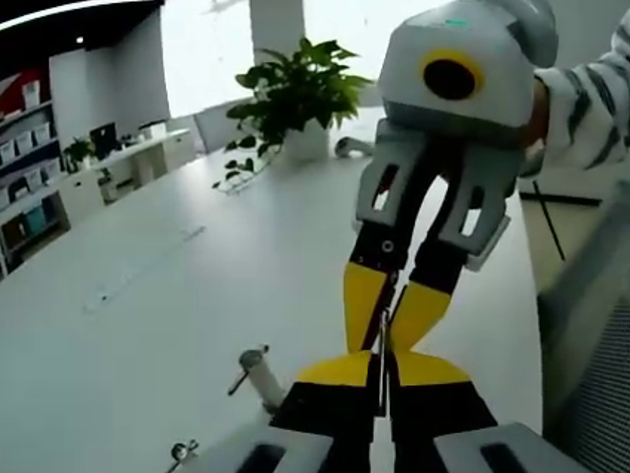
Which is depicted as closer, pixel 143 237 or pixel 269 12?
pixel 143 237

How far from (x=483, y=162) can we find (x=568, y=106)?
109 mm

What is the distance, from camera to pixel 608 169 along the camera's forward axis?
4.932ft

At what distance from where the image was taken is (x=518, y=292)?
294mm

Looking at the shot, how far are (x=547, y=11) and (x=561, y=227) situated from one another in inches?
82.20

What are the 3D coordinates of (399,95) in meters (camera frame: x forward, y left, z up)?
(0.136, -0.039, 0.068)

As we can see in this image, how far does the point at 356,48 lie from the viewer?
2253 mm

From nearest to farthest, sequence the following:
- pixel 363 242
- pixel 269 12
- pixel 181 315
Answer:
pixel 363 242, pixel 181 315, pixel 269 12

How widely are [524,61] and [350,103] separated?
0.834m

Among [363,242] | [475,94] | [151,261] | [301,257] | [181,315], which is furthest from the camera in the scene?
[151,261]

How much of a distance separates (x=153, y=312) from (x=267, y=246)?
0.207m

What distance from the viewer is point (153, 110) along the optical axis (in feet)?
13.506

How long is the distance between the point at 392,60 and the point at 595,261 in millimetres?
262

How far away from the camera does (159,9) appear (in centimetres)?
324.5

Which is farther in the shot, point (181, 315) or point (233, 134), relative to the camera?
point (233, 134)

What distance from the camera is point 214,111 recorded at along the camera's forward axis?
5.340 ft

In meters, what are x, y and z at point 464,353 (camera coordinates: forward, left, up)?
(0.248, -0.131, -0.110)

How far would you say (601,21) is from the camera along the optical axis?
108.1 cm

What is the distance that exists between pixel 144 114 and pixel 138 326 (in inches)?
201.08

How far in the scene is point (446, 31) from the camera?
96 mm

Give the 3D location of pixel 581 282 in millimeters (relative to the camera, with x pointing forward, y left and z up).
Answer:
(221, -253, -51)

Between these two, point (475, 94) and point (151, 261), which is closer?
point (475, 94)

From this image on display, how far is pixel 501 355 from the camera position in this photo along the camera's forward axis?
0.233m
